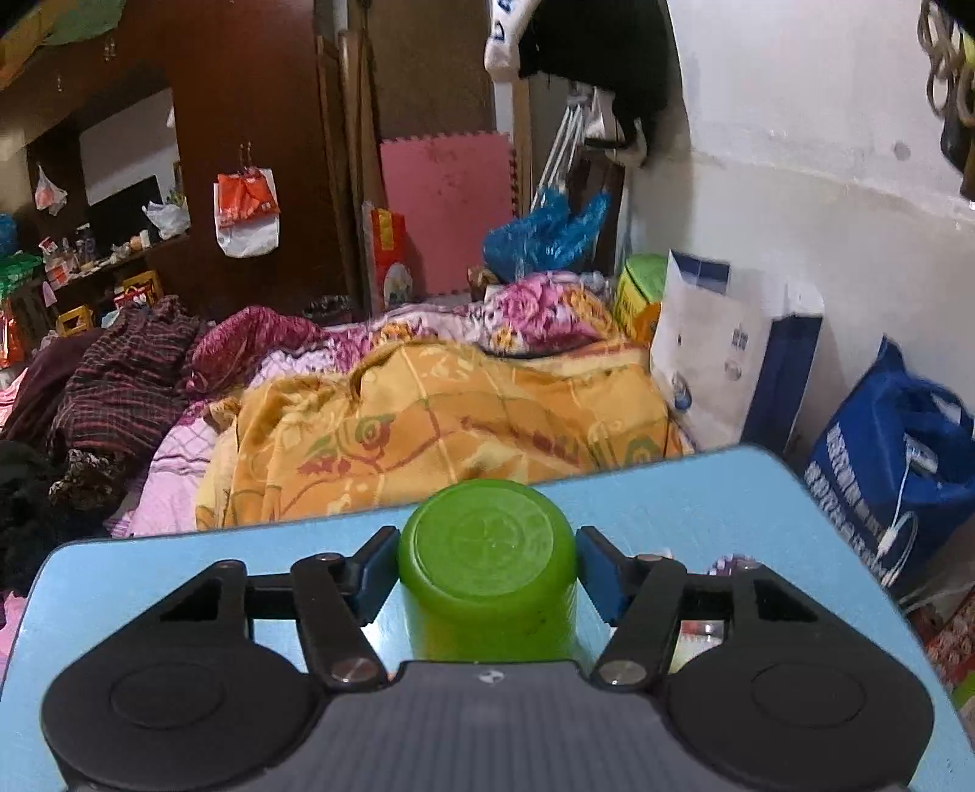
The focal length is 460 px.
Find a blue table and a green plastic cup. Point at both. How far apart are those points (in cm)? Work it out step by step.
Blue table: at (701, 488), depth ≈ 27.7 cm
Green plastic cup: at (488, 567), depth ≈ 12.4 cm
Gap across the image ≈ 14.1 cm
Depth gap = 27.7 - 12.4 = 15.3 cm
Distance = √(gap across the image² + depth gap²) = √(14.1² + 15.3²) = 20.8 cm
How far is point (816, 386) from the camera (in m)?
0.64
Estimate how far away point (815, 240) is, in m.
0.57
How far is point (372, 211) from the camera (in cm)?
207.7
